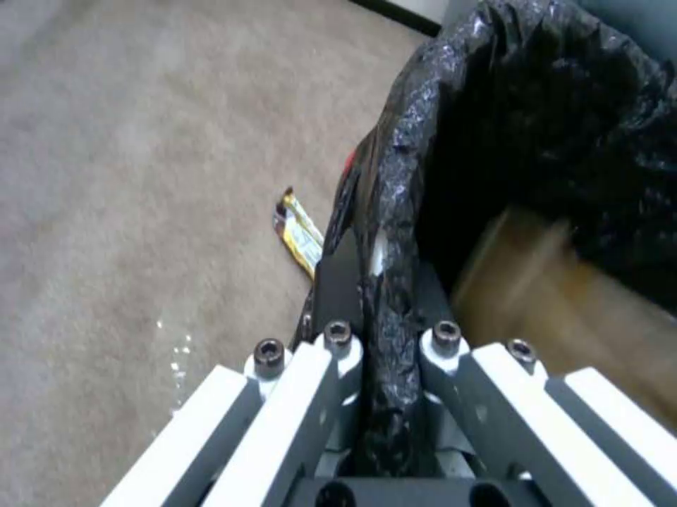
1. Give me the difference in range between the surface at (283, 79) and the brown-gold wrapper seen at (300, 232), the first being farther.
29.3 cm.
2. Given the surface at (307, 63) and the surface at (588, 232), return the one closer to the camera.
The surface at (588, 232).
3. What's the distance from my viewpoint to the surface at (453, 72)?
12.9 cm.
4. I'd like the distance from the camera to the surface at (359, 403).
9.4 cm.
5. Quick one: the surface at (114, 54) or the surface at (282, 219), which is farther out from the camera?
The surface at (114, 54).
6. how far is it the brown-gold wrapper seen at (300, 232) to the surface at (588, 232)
41.1 cm.
